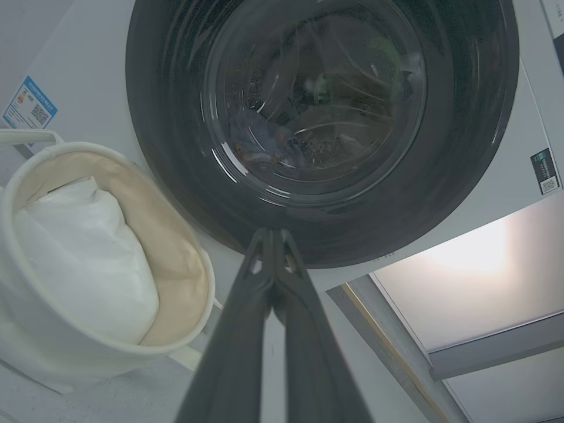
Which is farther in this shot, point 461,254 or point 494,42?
point 461,254

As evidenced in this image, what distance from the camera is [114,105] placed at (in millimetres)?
416

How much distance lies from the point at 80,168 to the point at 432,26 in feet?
1.59

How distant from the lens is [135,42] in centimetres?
32.4

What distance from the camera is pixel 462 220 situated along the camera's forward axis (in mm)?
385

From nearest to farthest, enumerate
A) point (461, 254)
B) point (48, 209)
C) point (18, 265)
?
point (18, 265) → point (48, 209) → point (461, 254)

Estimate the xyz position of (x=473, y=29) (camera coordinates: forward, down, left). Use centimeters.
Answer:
(27.0, -17.9, -18.8)

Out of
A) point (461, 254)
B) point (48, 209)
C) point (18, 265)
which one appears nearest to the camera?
point (18, 265)

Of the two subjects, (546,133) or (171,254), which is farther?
(171,254)

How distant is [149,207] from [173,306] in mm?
162

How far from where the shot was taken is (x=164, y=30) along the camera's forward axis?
0.32 meters

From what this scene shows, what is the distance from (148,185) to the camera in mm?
447

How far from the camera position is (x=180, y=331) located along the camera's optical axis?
413mm

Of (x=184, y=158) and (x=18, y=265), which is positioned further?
(x=184, y=158)

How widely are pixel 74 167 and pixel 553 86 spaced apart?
1.952 ft

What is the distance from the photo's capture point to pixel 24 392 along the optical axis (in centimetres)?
34.9

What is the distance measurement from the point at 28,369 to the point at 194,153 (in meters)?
0.35

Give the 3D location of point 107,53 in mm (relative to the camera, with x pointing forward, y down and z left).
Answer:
(385, -221, 244)

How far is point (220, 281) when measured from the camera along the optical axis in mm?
508

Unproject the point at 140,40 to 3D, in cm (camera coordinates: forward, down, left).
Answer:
(32.4, -20.0, 16.6)

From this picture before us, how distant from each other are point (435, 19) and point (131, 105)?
364 mm

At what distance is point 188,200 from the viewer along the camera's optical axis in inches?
16.25

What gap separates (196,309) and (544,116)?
1.641 ft
